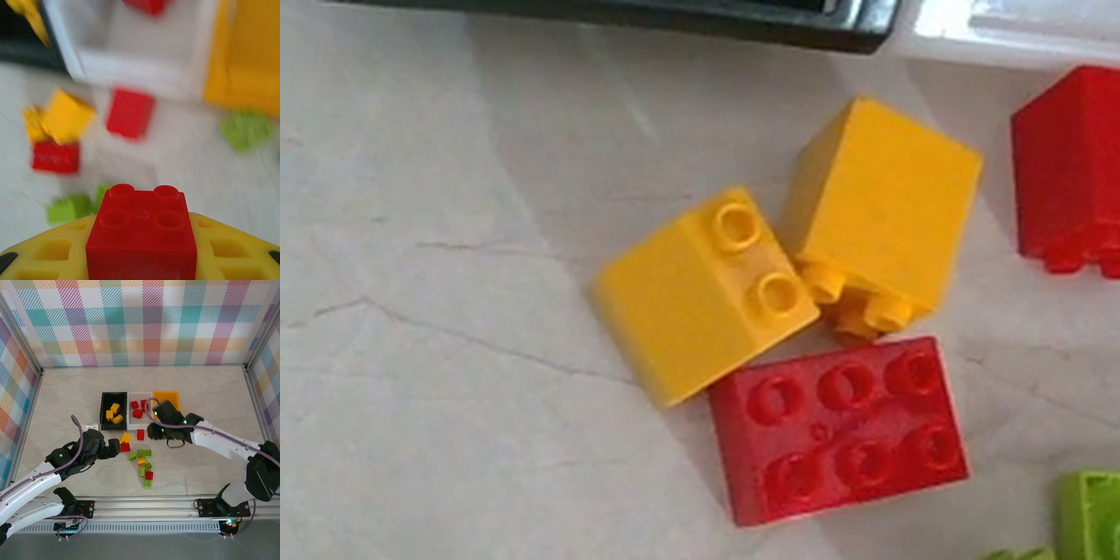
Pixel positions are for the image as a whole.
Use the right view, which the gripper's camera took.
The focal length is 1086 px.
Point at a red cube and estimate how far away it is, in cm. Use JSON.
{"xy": [1110, 164], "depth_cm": 24.5}
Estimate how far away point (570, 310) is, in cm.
23.3
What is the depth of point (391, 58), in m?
0.234
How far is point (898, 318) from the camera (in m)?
0.224
